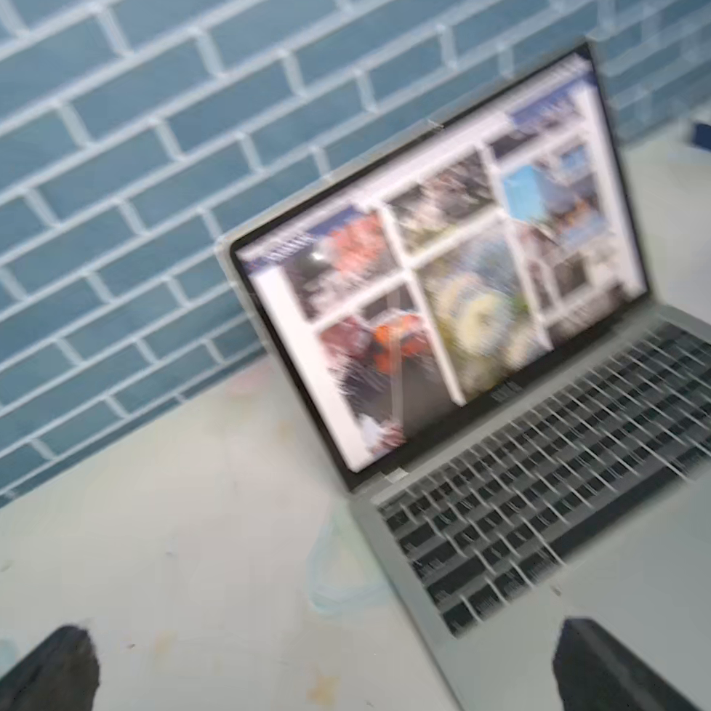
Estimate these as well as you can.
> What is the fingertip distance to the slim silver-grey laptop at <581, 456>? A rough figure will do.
31 centimeters.
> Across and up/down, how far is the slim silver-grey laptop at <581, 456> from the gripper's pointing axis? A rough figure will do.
Right by 18 centimeters, down by 13 centimeters.
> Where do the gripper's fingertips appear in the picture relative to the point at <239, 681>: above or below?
Above.
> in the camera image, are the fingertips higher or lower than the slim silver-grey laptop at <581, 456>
Lower.
